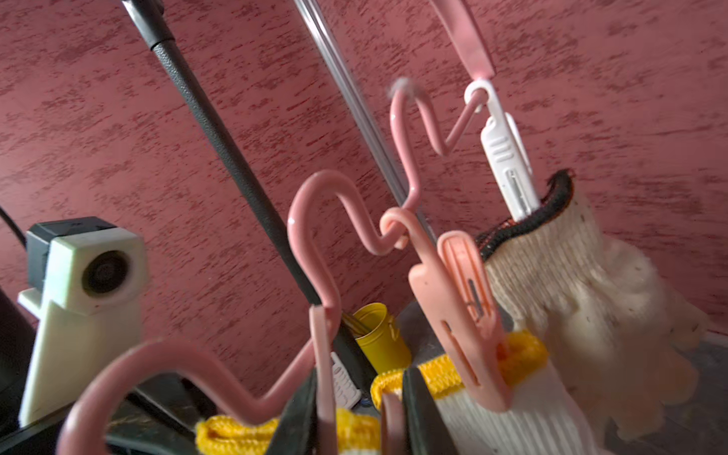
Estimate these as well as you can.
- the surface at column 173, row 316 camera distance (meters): 0.695
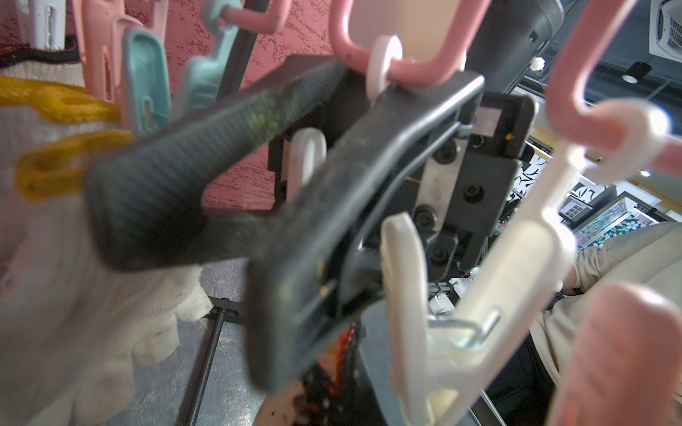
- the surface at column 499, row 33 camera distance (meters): 0.126
